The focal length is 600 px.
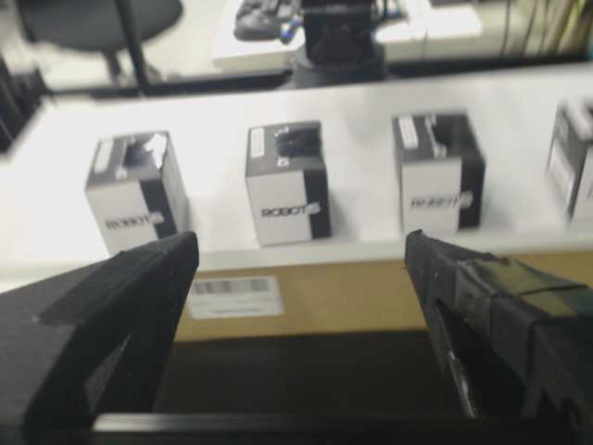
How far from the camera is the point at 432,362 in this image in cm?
42.6

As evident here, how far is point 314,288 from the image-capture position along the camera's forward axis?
42.8 centimetres

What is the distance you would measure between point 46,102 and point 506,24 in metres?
0.672

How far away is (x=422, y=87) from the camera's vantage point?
51.4 cm

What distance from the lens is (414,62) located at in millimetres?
766

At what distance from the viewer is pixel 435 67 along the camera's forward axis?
764mm

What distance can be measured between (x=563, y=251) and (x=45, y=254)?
0.345m

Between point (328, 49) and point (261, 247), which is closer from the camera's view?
point (261, 247)

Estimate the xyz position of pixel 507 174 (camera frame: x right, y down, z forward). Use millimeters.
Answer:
(146, -38, 408)

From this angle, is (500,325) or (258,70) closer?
(500,325)

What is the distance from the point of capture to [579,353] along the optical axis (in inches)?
3.26

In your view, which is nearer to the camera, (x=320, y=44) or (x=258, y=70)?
(x=320, y=44)

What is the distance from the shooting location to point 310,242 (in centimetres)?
38.1

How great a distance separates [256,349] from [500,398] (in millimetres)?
350

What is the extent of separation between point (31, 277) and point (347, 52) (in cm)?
43.3

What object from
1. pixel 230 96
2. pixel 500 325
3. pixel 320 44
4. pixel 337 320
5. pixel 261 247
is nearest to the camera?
pixel 500 325

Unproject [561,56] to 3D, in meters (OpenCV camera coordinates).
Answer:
(0.318, -0.206, 0.710)

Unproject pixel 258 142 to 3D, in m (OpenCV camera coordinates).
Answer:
(-0.021, -0.056, 0.377)

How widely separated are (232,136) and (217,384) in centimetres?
19.4

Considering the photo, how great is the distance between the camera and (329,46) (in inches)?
26.74

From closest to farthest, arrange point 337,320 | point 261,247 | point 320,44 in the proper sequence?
point 261,247
point 337,320
point 320,44

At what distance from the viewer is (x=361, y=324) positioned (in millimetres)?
451

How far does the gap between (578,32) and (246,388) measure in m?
0.746
